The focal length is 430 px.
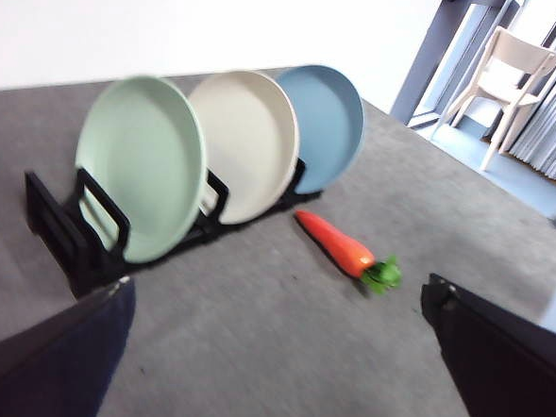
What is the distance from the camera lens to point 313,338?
48.6 centimetres

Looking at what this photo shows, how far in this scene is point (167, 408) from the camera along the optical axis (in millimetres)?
385

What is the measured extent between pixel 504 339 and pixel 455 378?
0.091ft

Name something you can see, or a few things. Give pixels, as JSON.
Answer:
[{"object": "chair", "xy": [506, 71]}]

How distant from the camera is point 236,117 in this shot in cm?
57.6

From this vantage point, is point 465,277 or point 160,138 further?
point 465,277

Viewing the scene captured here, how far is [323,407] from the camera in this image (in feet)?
1.40

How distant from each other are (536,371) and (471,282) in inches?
24.24

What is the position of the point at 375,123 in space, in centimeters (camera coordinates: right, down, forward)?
(22.7, -20.0, 99.9)

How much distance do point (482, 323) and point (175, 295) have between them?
1.365ft

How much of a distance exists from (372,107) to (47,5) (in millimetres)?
717

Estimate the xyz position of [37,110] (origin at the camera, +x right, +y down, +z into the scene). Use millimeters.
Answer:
(-369, -150, 663)

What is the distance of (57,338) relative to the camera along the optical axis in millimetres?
93

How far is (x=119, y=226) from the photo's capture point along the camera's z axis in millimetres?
447

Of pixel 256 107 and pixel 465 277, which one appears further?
pixel 465 277

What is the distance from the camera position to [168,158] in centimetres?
48.0

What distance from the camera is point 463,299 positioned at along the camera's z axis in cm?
11.2

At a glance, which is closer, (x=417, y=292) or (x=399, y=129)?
(x=417, y=292)
